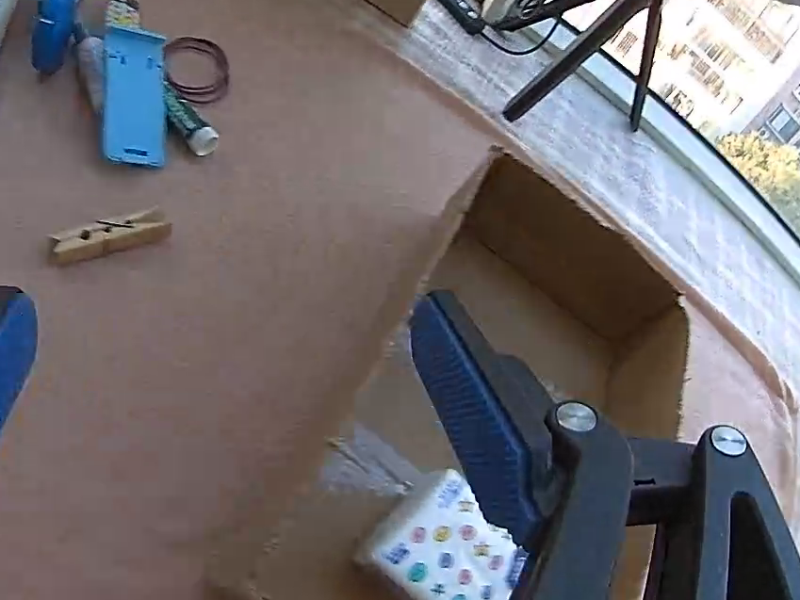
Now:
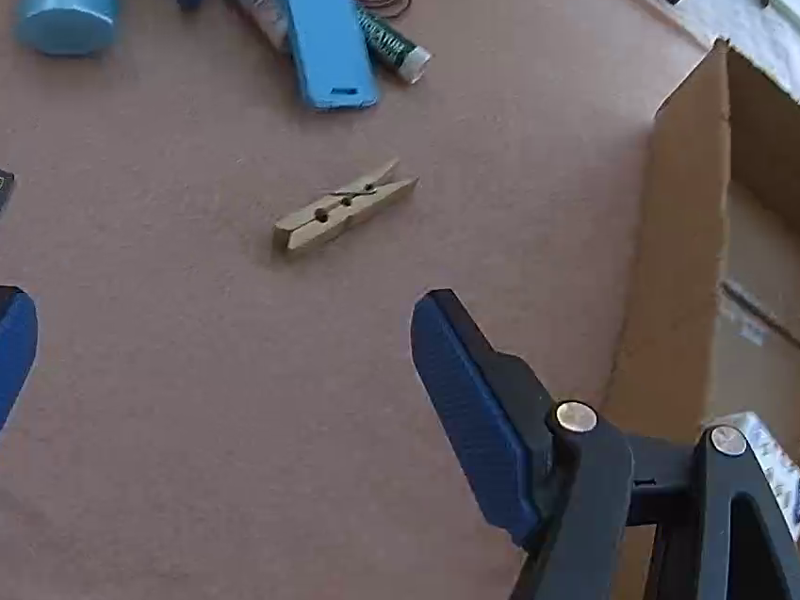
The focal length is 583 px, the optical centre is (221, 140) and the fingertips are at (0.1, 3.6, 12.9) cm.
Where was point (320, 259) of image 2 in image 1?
[81, 268]
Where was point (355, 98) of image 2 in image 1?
[145, 158]
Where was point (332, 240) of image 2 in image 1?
[93, 257]
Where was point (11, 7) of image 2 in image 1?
out of view
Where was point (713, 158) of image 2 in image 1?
[437, 243]
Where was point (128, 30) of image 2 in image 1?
out of view
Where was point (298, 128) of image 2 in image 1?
[97, 173]
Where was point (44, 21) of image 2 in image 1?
out of view
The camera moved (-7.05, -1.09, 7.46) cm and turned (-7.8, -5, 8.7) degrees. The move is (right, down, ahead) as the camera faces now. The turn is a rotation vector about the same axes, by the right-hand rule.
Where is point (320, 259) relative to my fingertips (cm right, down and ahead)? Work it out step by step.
In image 1: (81, 268)
Lens distortion: small
With the camera's turn undone = (81, 268) rotated by (7.8, 5, -8.7) degrees = (150, 201)
Shift in x = 150 − 320 = -170 px
Pixels from centre = 150 − 221 = -71 px
Depth = (focal length × move right − pixels from centre × move ahead) / shift = (583 × (-7.05) − (-71) × 7.46) / (-170) = (-4110.15 − (-529.66)) / (-170) = -3580.49 / (-170) = 21.1 cm
Right of the camera = (x − centre x) × depth / focal length = (320 − 221) × 21.1 / 583 = 3.6 cm
Down from the camera = (y − centre y) × depth / focal length = (259 − 140) × 21.1 / 583 = 4.3 cm
From the fingertips = (right, down, depth) − fingertips = (3.6, 4.3, 21.1) − (0.1, 3.6, 12.9) = (3.5, 0.7, 8.2) cm
Between the fingers? no
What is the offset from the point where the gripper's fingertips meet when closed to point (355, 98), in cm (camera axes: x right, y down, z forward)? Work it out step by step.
In image 1: (145, 158)
Lens distortion: small
With the camera's turn undone = (145, 158) rotated by (7.8, 5, -8.7) degrees = (194, 86)
Shift in x = 194 − 355 = -161 px
Pixels from centre = 194 − 221 = -27 px
Depth = (focal length × move right − pixels from centre × move ahead) / shift = (583 × (-7.05) − (-27) × 7.46) / (-161) = (-4110.15 − (-201.42)) / (-161) = -3908.73 / (-161) = 24.3 cm
Right of the camera = (x − centre x) × depth / focal length = (355 − 221) × 24.3 / 583 = 5.6 cm
Down from the camera = (y − centre y) × depth / focal length = (98 − 140) × 24.3 / 583 = -1.8 cm
From the fingertips = (right, down, depth) − fingertips = (5.6, -1.8, 24.3) − (0.1, 3.6, 12.9) = (5.5, -5.4, 11.4) cm
Between the fingers? no
